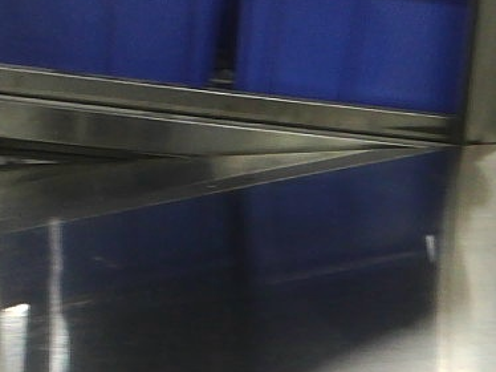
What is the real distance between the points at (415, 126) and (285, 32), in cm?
19.1
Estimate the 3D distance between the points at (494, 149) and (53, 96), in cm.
50.9
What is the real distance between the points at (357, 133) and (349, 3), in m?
0.150
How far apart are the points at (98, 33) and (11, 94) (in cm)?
16.9
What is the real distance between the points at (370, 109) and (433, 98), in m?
0.087
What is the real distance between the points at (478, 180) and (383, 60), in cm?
18.4
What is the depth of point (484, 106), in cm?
74.8
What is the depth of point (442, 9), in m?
0.776
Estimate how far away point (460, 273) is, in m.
0.849
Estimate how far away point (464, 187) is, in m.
0.811
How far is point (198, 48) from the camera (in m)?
0.850
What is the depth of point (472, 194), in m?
0.795
